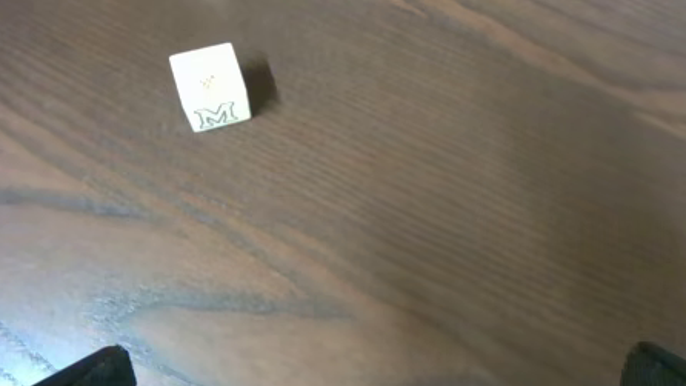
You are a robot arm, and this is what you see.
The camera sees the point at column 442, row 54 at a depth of 29.4 cm.
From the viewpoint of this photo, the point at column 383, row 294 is 24.8 cm away.
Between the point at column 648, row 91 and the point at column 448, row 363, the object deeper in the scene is the point at column 648, row 91.
